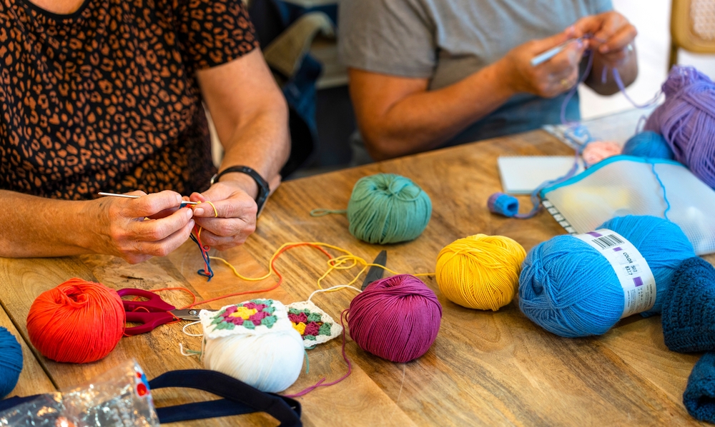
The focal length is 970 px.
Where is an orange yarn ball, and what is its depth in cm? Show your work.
Pixel: (76, 321)
Edges: (27, 330), (124, 313)
Apparent size = √((124 − 27)² + (330 − 313)²) = 98 px
True size ≈ 8.1 cm
Distance from the camera = focal length × true size ÷ apparent size = 970 × 8.1 ÷ 98 = 80.2 cm
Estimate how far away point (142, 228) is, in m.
0.870
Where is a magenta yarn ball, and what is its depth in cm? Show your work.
Pixel: (395, 318)
Edges: (347, 326), (441, 310)
Apparent size = √((441 − 347)² + (326 − 310)²) = 95 px
True size ≈ 7.9 cm
Distance from the camera = focal length × true size ÷ apparent size = 970 × 7.9 ÷ 95 = 80.7 cm
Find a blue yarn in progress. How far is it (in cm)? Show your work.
Pixel: (592, 280)
Edges: (519, 307), (686, 238)
Apparent size = √((686 − 519)² + (307 − 238)²) = 181 px
True size ≈ 15.7 cm
Distance from the camera = focal length × true size ÷ apparent size = 970 × 15.7 ÷ 181 = 84.1 cm
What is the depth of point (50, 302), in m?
0.803
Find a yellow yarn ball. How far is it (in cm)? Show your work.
Pixel: (480, 270)
Edges: (437, 279), (523, 261)
Apparent size = √((523 − 437)² + (279 − 261)²) = 88 px
True size ≈ 8.0 cm
Distance from the camera = focal length × true size ÷ apparent size = 970 × 8.0 ÷ 88 = 88.2 cm
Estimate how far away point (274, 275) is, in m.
0.945
